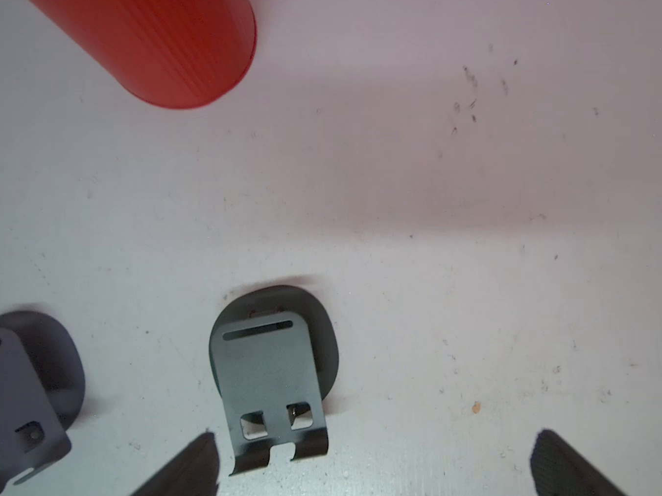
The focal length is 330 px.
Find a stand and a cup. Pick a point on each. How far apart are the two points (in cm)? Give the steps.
Stand: at (272, 371), depth ≈ 20.3 cm
Cup: at (170, 36), depth ≈ 18.6 cm
Offset across the image ≈ 18.9 cm
Depth offset = 20.3 - 18.6 = 1.7 cm
Straight-line distance = √(offset across the image² + depth offset²) = √(18.9² + 1.7²) = 19.0 cm
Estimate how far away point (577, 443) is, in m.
0.236
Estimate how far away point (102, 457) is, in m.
0.214
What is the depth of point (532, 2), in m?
0.265
